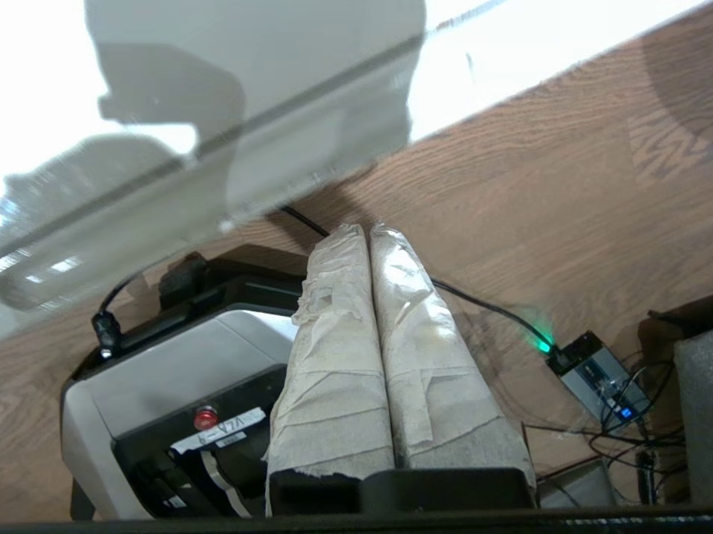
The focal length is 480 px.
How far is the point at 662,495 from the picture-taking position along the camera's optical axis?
1.108 m

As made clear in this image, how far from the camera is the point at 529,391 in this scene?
3.171 ft

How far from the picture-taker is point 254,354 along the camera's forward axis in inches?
21.18

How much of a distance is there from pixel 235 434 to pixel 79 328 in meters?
0.372

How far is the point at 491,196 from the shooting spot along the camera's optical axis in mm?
765

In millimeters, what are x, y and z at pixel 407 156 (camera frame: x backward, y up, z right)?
(-715, 163, 73)

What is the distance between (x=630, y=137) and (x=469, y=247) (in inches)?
11.38

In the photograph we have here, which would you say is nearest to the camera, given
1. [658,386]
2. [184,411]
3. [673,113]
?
[184,411]

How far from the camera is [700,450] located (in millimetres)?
873

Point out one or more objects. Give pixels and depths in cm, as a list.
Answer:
- small box (598, 371): 89.9 cm

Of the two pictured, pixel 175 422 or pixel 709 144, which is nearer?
pixel 175 422

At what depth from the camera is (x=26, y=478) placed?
35.43 inches

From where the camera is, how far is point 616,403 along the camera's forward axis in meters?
0.936

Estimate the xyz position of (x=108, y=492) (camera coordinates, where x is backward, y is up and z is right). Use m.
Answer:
(-0.600, -0.296, -0.326)

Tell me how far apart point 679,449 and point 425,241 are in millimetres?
765

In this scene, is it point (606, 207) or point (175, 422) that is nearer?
point (175, 422)

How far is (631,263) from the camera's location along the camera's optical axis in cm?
86.0

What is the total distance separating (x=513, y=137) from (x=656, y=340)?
52.0 cm
